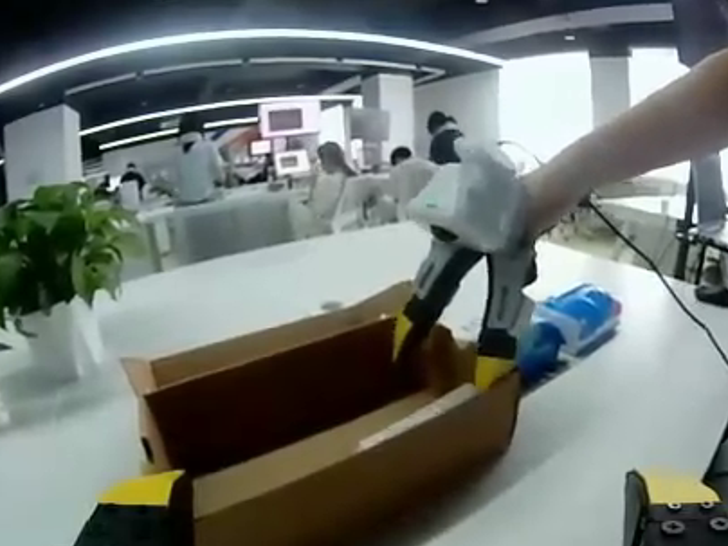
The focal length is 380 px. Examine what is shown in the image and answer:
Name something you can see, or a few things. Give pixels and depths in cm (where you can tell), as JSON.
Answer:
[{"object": "potted plant", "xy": [45, 283]}, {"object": "blue packet", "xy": [577, 318], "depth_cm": 44.2}, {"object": "open box", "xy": [325, 473], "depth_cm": 20.2}]

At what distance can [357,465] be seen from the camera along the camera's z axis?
0.699 feet

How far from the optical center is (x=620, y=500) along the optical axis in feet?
0.714

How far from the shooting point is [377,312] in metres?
0.493

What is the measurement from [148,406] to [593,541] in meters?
0.377

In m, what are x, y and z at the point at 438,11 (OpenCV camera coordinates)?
(0.866, -3.497, 4.128)

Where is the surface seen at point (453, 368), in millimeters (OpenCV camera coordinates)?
(88, 94, 362)

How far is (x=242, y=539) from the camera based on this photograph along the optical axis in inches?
7.18

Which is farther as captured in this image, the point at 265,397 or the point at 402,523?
the point at 265,397

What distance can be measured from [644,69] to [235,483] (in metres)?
5.592

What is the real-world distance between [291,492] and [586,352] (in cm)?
42.9

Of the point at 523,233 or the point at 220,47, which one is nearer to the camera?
the point at 523,233

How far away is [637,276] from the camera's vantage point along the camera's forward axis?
0.722 m

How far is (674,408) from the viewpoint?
0.997 feet

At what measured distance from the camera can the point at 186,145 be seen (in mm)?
2526

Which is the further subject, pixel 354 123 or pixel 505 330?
pixel 354 123

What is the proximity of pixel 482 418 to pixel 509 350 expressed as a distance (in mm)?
57

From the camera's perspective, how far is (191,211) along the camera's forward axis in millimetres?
1181
